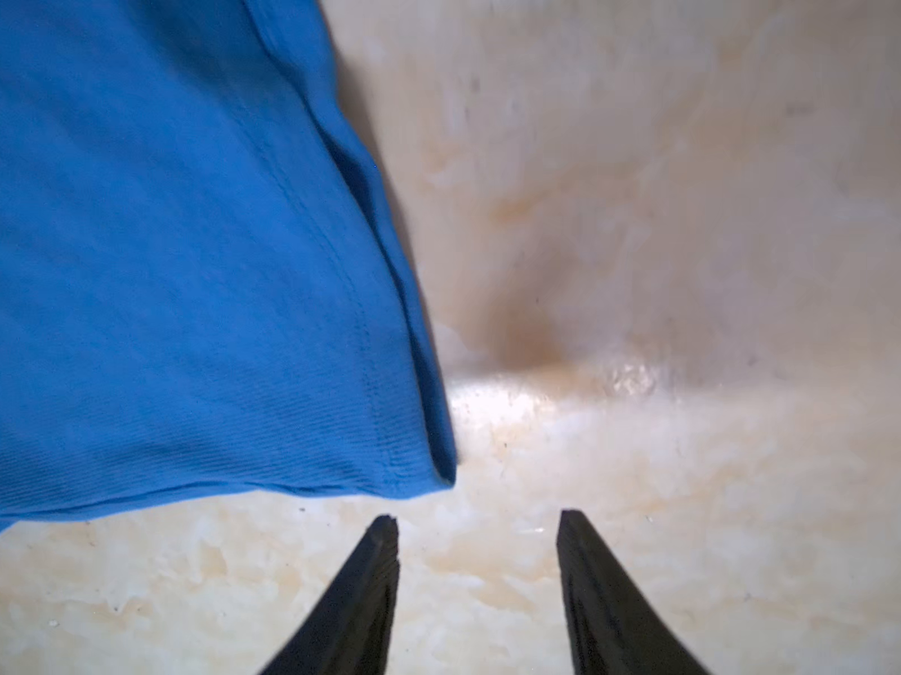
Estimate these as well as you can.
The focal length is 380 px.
1. How far do I shift left or right to line up with the blue cloth at [179, 341] (cm)? No need to be exact. Reply in plain English.
Estimate: 10cm left.
2. Still short of the blue cloth at [179, 341] after the jaws advance 4cm straight ahead?
Yes
